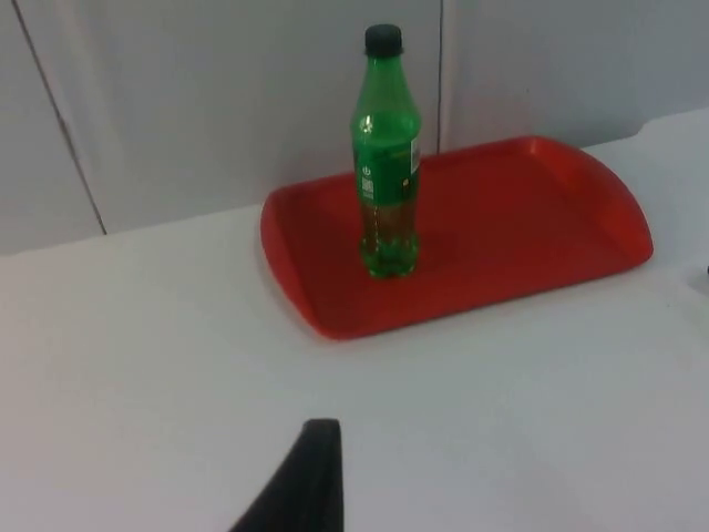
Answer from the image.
(1) closer to camera: the tray or the standing bottle?
Solution: The standing bottle.
(2) How much is the width of the standing bottle? No need to be exact.
Solution: 2in.
(3) What is the direct line distance between the standing bottle at (387, 166) and the tray at (521, 222)? No need to be exact.
Solution: 9in.
